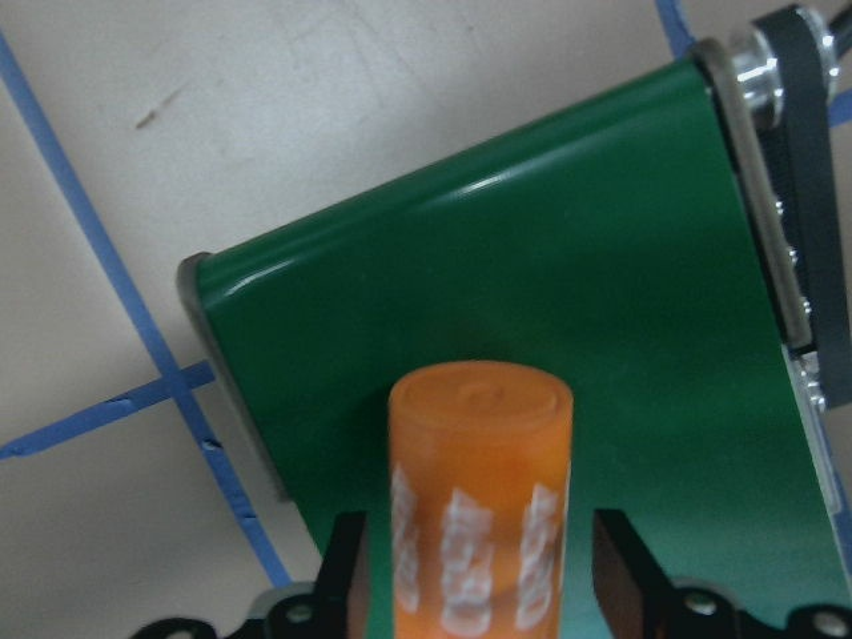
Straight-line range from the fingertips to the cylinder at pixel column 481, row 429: 4.3 cm.
